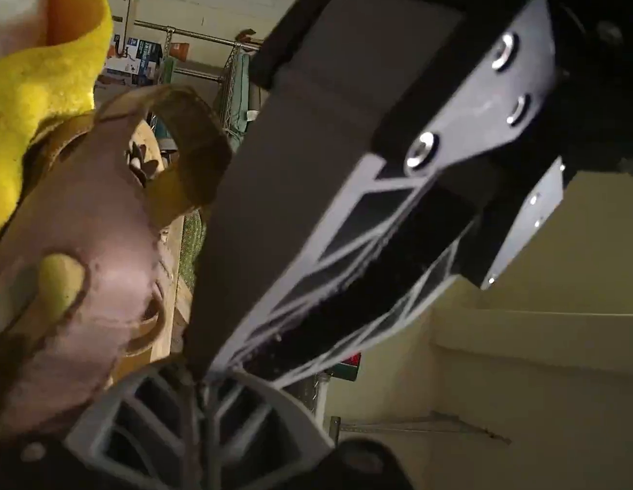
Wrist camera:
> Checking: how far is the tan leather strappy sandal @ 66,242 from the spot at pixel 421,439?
about 10.1 ft
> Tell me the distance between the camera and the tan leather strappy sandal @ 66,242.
about 0.3 ft
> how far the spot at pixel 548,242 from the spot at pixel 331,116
about 9.6 ft
